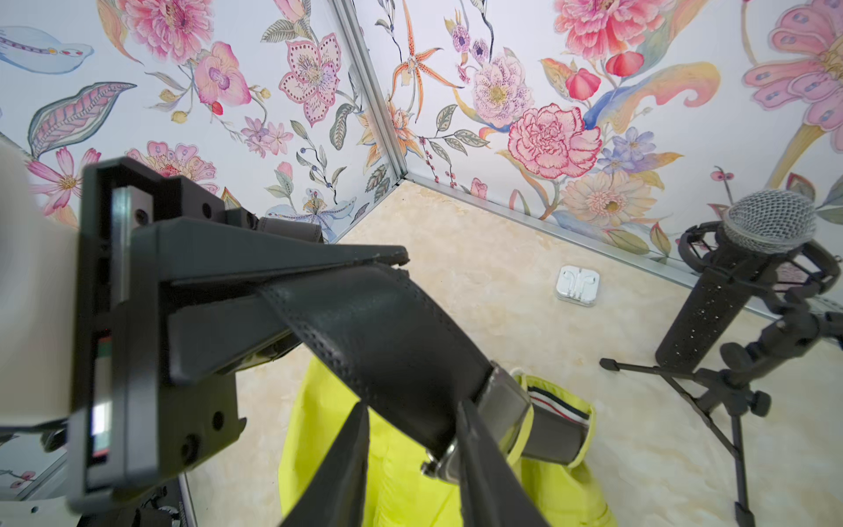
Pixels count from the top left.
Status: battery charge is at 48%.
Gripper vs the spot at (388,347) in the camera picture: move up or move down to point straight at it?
up

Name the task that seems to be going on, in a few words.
Handling a bright yellow fabric item

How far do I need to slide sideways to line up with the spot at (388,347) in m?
left: 0.008

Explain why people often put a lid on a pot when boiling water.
A lid traps heat, so the water boils faster.

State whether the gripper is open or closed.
It looks partly open

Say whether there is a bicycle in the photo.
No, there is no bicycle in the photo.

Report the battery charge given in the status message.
The battery charge is at 48%.

